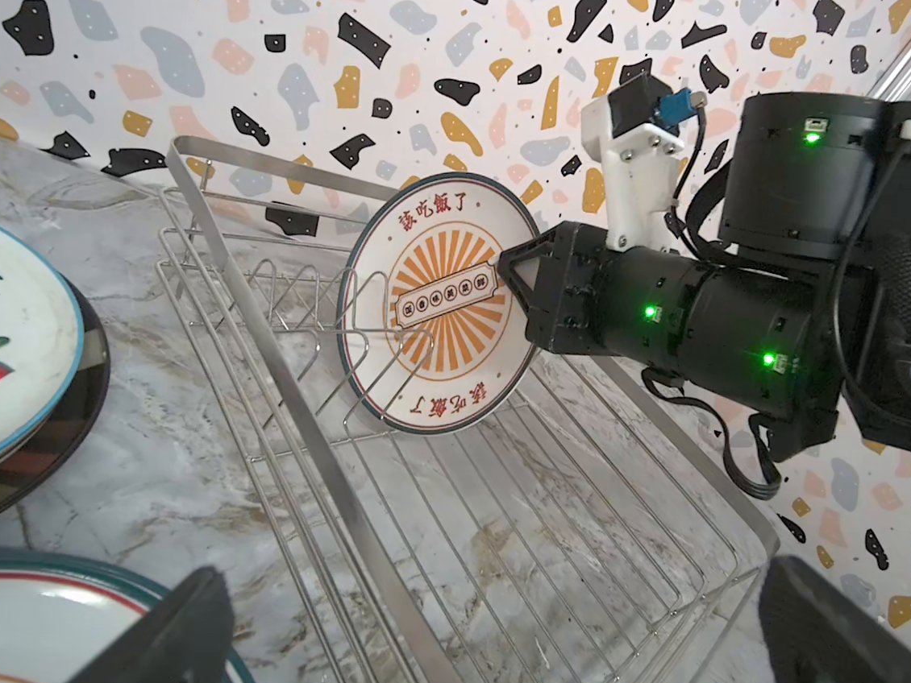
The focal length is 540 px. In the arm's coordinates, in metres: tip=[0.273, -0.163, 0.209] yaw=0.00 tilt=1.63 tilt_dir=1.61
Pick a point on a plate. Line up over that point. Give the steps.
Plate: pixel (436, 349)
Going straight down, the gripper lands: below the picture
Error right in the picture ≈ 0.024 m
Error up in the picture ≈ 0.286 m
Picture right, in the arm's axes = (cos(yaw), sin(yaw)) = (cos(0.00), sin(0.00)) = (1.000, 0.000)
Picture up, in the arm's axes = (-sin(yaw), cos(yaw)) = (0.000, 1.000)
Move = error right · picture right + error up · picture up = 0.024 · (1.000, 0.000) + 0.286 · (0.000, 1.000) = (0.024, 0.286) m
New position = tip + move = (0.273, -0.163) + (0.024, 0.286) = (0.297, 0.123) m
Length of the move = √(0.024² + 0.286²) = 0.287 m
Lined up before moving (within 0.02 m)? 0.287 ≥ 0.02, so no
